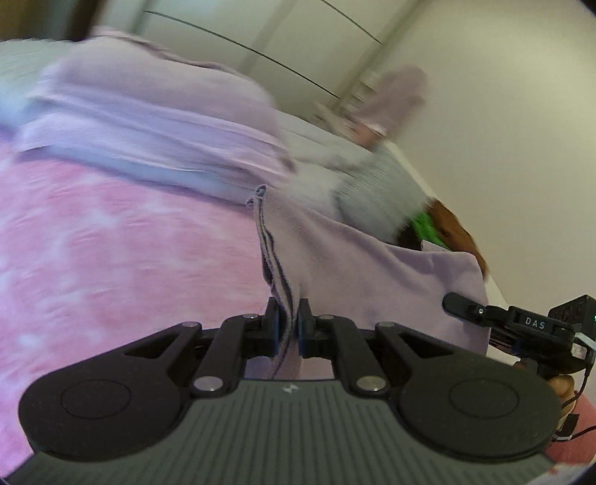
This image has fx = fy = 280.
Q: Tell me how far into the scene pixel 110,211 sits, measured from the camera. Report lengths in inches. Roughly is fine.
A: 20 inches
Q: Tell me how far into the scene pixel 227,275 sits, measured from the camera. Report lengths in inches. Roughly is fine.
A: 24 inches
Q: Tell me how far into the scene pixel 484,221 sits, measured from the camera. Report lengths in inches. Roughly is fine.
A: 42 inches
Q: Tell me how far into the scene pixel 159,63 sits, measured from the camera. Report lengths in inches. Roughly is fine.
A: 21 inches
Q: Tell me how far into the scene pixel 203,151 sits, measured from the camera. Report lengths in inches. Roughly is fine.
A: 23 inches
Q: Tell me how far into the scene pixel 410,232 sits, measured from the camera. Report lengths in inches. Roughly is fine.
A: 32 inches
